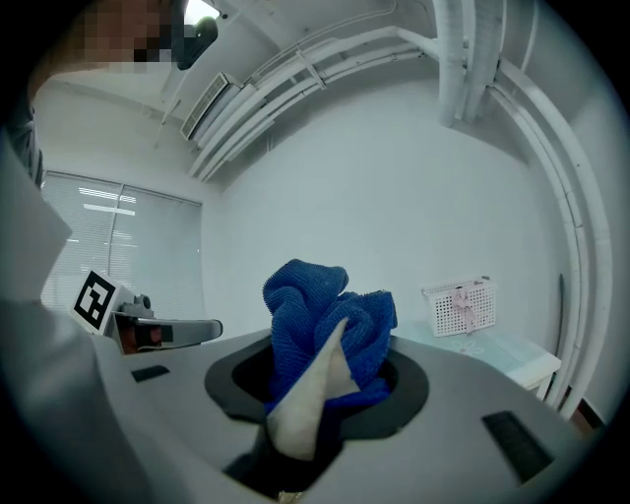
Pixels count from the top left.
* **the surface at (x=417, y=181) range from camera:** 777 millimeters
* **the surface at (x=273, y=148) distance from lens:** 1483 millimeters
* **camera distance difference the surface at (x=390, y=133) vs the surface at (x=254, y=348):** 793 millimeters
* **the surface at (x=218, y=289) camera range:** 1683 millimeters
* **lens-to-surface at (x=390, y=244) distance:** 854 millimeters
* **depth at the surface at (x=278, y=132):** 1478 millimeters
